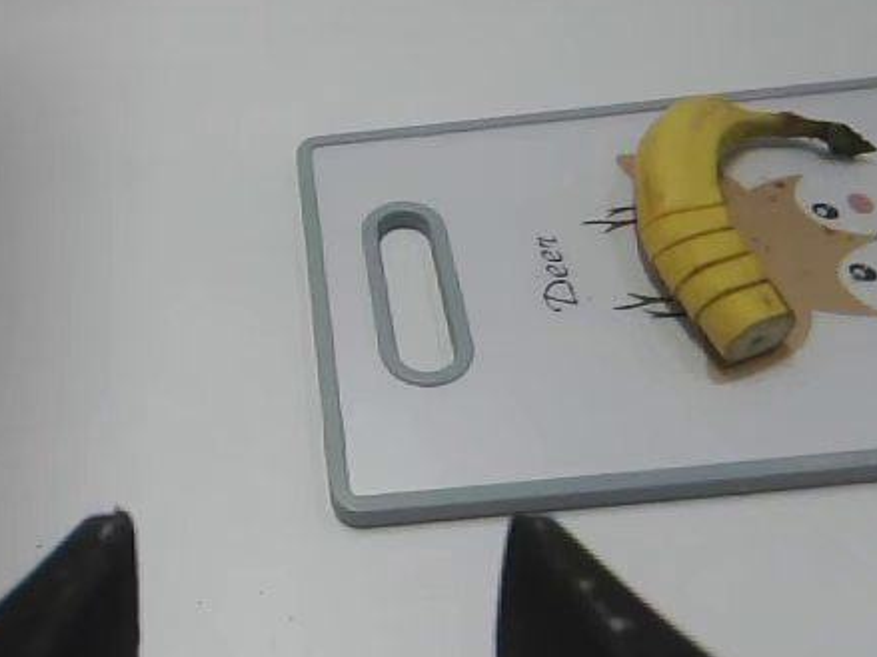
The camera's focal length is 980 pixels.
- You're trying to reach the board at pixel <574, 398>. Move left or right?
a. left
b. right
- b. right
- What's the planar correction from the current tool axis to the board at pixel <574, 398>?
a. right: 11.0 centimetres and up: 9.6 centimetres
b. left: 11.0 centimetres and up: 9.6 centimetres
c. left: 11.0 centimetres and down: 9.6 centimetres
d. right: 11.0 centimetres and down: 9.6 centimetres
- d. right: 11.0 centimetres and down: 9.6 centimetres
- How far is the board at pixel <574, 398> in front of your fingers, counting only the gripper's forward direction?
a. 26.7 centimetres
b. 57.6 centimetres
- a. 26.7 centimetres
